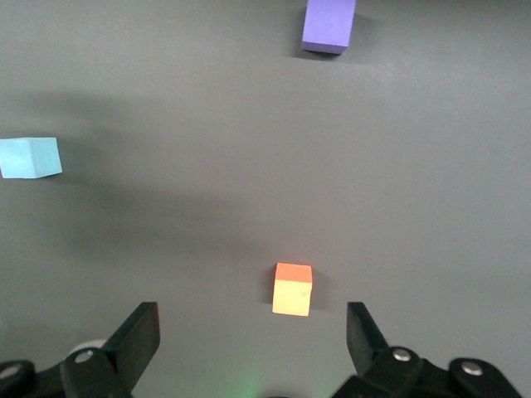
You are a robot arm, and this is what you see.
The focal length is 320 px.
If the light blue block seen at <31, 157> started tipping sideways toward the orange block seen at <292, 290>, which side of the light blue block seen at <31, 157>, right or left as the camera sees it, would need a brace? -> right
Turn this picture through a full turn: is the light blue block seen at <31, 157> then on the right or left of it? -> left
